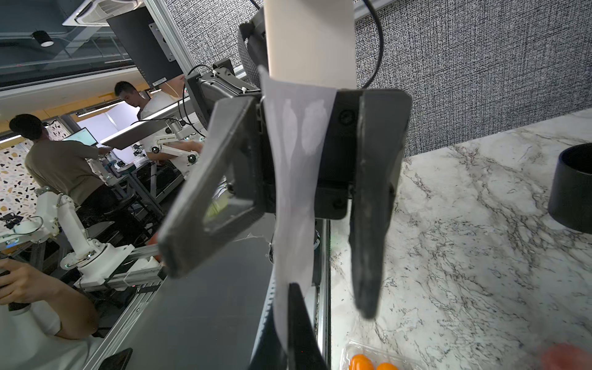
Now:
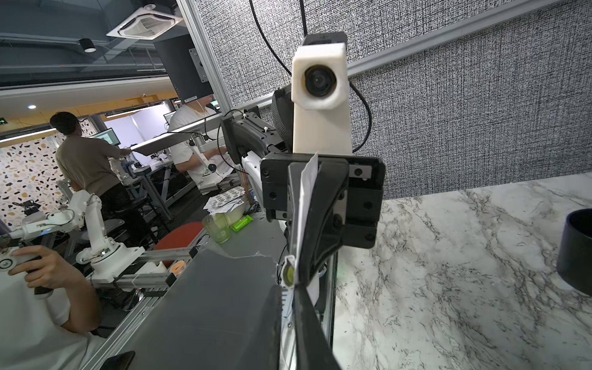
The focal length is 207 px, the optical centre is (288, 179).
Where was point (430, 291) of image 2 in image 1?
[424, 249]
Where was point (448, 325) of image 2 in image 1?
[443, 279]
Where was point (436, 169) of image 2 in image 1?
[424, 128]
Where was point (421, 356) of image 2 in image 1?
[418, 313]
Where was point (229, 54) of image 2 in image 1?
[193, 24]
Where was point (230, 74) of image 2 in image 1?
[197, 47]
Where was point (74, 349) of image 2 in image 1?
[74, 354]
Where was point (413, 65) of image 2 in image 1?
[394, 15]
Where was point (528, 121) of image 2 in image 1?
[515, 66]
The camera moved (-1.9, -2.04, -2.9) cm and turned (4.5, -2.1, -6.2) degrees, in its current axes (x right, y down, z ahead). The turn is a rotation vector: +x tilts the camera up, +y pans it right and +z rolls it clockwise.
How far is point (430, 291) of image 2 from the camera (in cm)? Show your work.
In image 1: (424, 249)
Lens distortion: small, but non-square pixels can throw off triangulation
Depth: about 39.9 cm
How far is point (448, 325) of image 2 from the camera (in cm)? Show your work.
In image 1: (443, 279)
Lens distortion: small, but non-square pixels can throw off triangulation
Depth: about 34.5 cm
